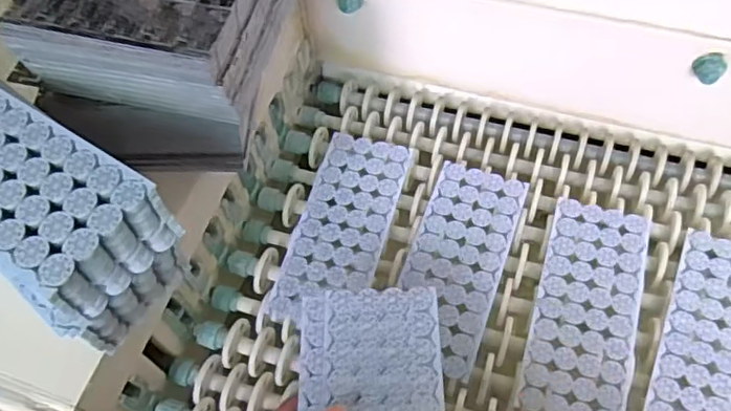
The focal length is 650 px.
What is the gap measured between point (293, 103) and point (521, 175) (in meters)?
0.240

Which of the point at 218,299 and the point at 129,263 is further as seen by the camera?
the point at 218,299

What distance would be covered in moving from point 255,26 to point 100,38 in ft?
0.333

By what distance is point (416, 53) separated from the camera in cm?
63.0

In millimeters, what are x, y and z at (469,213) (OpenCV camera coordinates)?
(94, 7, 589)

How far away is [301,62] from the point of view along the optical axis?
0.660 meters

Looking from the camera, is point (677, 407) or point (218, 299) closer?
point (677, 407)

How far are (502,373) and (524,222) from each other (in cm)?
13.8

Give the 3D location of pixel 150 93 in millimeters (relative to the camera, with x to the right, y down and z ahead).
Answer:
(-145, -75, 438)

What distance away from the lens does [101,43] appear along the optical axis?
0.404 meters

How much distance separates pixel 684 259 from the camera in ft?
1.805

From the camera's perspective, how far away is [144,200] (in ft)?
1.206

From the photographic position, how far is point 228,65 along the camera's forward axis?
1.375 ft

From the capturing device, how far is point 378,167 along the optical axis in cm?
62.6

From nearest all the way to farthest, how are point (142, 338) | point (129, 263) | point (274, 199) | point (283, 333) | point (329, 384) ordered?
point (129, 263)
point (329, 384)
point (142, 338)
point (283, 333)
point (274, 199)

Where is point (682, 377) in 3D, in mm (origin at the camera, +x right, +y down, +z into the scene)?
(244, 133, 503)

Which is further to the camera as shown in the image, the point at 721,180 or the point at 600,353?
the point at 721,180

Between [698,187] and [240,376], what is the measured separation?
444 mm

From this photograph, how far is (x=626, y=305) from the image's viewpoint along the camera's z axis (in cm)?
53.5

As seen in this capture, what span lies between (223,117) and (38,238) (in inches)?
5.44

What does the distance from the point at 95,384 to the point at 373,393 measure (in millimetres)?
191

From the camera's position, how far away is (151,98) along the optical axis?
44.3cm

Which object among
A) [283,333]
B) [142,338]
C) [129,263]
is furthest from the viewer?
[283,333]
